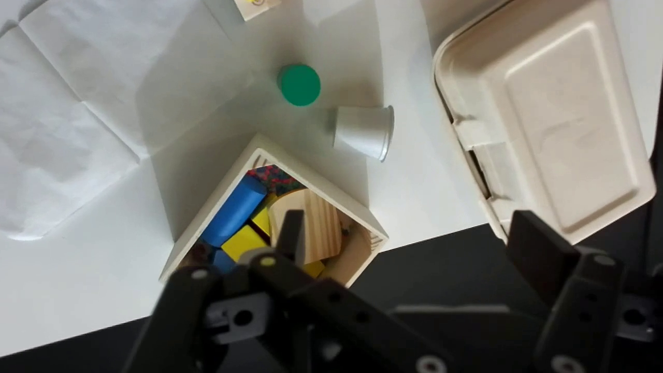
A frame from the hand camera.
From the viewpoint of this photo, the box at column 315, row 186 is 11.4 inches away.
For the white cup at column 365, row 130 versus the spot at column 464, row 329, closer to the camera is the spot at column 464, row 329.
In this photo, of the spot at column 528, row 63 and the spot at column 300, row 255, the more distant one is the spot at column 528, row 63.
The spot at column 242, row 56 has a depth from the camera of 12.1 inches.
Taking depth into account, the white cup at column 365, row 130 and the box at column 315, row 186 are 2.4 inches apart.
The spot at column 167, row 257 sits 13.8 inches from the camera.
